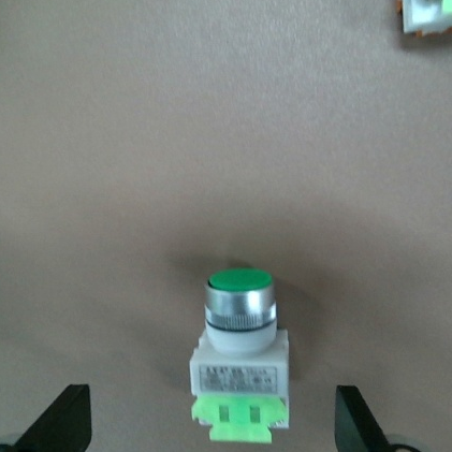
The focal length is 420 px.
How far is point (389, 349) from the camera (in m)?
0.172
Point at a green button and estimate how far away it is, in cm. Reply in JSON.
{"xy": [233, 280], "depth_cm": 15.7}
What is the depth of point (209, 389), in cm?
15.6
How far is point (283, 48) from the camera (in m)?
0.151
